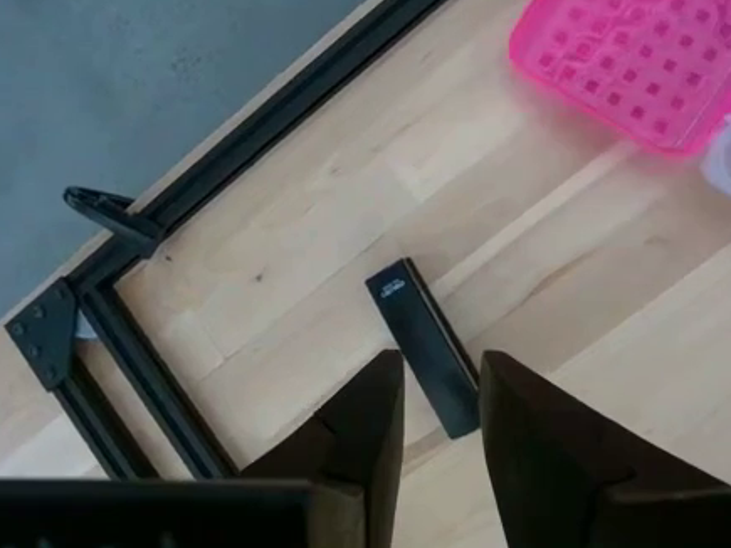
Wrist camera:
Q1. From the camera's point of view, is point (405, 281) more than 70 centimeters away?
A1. no

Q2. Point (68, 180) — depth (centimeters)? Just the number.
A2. 137.1

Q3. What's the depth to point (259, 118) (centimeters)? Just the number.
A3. 39.9

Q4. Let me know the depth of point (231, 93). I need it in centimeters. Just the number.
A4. 128.4

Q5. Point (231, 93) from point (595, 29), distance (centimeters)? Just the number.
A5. 107.2

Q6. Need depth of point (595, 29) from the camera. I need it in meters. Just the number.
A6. 0.351

